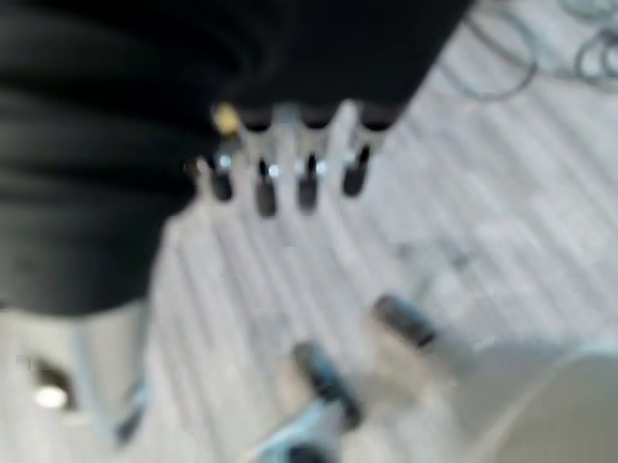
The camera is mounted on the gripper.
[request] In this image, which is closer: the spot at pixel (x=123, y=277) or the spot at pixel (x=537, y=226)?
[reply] the spot at pixel (x=123, y=277)
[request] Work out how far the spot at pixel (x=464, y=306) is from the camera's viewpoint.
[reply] 62.5 cm
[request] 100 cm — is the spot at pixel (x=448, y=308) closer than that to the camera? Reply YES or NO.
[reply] YES
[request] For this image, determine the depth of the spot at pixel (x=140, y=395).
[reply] 17.1 cm
